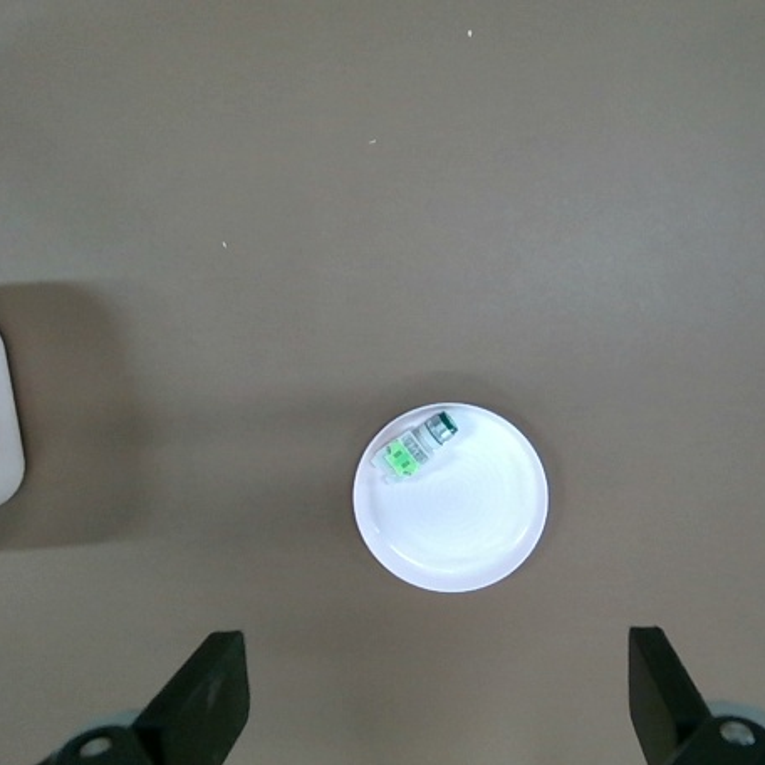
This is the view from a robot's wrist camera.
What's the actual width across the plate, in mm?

Roughly 184 millimetres.

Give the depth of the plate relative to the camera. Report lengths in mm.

Roughly 634 millimetres.

